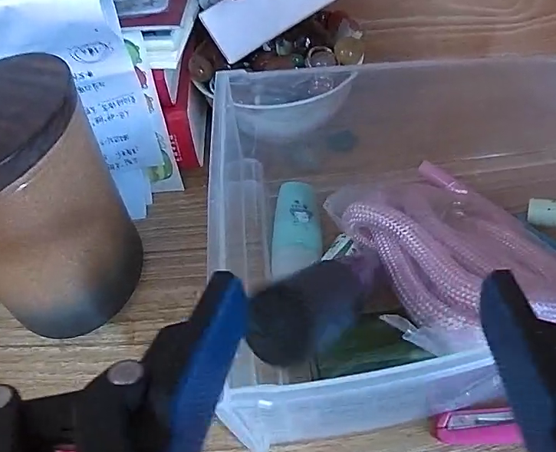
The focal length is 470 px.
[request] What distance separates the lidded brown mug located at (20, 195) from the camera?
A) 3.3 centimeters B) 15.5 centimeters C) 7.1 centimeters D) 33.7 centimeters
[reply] B
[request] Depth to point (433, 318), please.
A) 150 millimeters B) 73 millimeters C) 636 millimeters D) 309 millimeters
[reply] A
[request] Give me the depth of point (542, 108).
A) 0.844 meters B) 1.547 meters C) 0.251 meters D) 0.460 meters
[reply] C
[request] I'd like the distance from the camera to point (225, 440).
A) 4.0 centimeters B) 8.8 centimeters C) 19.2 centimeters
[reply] C
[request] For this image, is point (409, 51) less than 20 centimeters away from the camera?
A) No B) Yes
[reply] A
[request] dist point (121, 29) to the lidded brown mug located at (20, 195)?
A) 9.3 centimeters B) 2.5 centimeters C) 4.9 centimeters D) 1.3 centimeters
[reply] A
